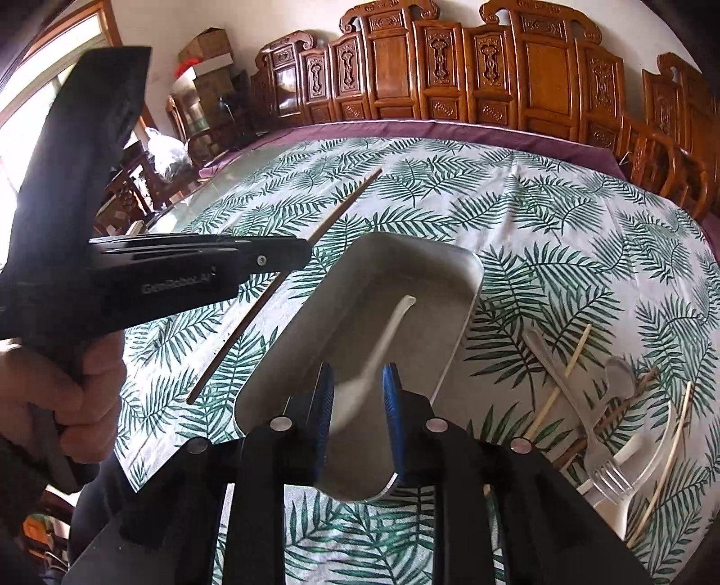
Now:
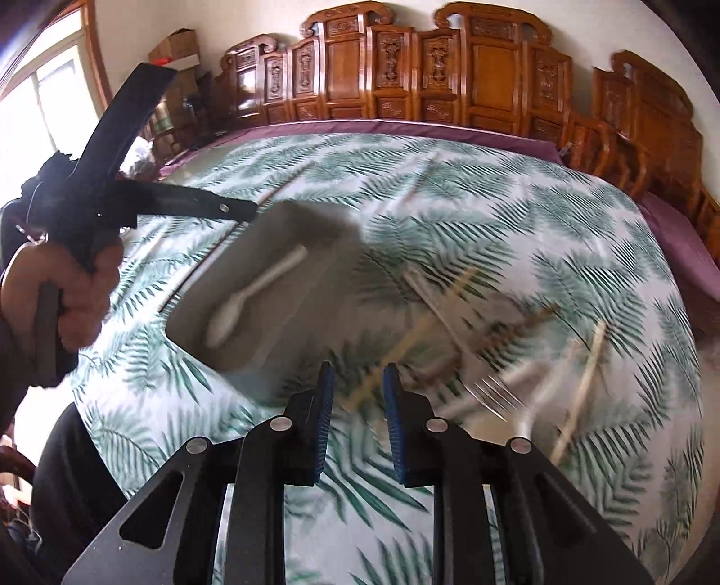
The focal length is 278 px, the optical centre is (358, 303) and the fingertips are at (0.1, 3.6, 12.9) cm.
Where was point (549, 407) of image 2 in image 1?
[646, 482]
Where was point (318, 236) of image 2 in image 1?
[417, 277]
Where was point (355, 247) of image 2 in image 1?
[474, 299]
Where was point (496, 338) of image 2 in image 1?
[611, 413]
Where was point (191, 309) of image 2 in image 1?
[267, 373]
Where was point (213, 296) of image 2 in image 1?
[291, 355]
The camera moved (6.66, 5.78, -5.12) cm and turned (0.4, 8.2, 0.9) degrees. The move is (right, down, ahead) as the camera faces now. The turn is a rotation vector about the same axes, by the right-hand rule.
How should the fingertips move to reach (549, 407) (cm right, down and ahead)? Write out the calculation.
Match in image 1: (646, 482)
Lens distortion: too large to triangulate
Estimated depth ≈ 17.3 cm
Right of the camera ≈ 15.4 cm
Down from the camera ≈ 8.3 cm
From the fingertips = (right, down, depth) - fingertips = (15.4, 8.3, 17.3) - (0.1, 3.6, 12.9) = (15.3, 4.7, 4.4) cm
Between the fingers? no
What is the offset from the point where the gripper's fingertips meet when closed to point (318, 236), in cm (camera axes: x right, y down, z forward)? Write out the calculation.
Match in image 1: (417, 277)
Lens distortion: small
Corrected for the turn = (417, 277) rotated by (-0.4, -8.2, -0.9) degrees = (376, 279)
Parallax in x = 376 - 318 = 58 px
Pixels from centre = 376 - 358 = 18 px
Depth = (focal length · move right - pixels from centre · move ahead) / parallax = (278 · 6.66 - 18 · (-5.12)) / 58 = (1851.48 - (-92.16)) / 58 = 1943.64 / 58 = 33.5 cm
Right of the camera ≈ -4.9 cm
Down from the camera ≈ -8.4 cm
From the fingertips = (right, down, depth) - fingertips = (-4.9, -8.4, 33.5) - (0.1, 3.6, 12.9) = (-5.0, -12.0, 20.6) cm
Between the fingers? no
